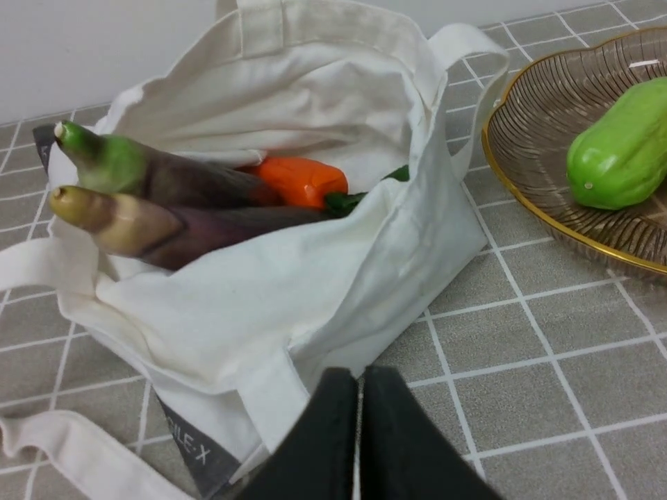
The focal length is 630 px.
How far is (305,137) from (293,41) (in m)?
0.07

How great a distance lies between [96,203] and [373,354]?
0.14m

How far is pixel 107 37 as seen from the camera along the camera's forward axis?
1.698ft

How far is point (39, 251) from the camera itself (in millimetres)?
277

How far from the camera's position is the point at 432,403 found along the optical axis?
27.5 centimetres

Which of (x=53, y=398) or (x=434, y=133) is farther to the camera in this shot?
(x=53, y=398)

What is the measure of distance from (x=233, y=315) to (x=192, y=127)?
143 millimetres

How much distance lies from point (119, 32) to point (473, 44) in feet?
1.10

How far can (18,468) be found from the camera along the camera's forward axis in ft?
0.95

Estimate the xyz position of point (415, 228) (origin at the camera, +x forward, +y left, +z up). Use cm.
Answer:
(26.8, -3.5, 0.9)

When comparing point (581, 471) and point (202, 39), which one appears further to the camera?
point (202, 39)

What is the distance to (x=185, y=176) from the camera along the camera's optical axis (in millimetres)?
283

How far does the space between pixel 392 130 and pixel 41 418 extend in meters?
0.24

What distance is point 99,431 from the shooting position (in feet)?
0.95

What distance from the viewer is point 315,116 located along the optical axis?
1.265 ft

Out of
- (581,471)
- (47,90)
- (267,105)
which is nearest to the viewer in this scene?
(581,471)

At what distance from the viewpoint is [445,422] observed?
0.27 meters

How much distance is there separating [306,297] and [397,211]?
0.171 ft

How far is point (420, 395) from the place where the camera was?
27.9 centimetres

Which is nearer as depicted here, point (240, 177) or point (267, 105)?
point (240, 177)

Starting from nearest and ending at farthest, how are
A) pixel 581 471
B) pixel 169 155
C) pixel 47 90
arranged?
pixel 581 471, pixel 169 155, pixel 47 90

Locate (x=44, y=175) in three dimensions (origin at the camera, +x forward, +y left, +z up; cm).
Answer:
(47.9, 21.7, 5.6)

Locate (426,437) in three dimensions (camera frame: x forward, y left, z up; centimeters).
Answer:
(8.8, -1.3, -2.6)
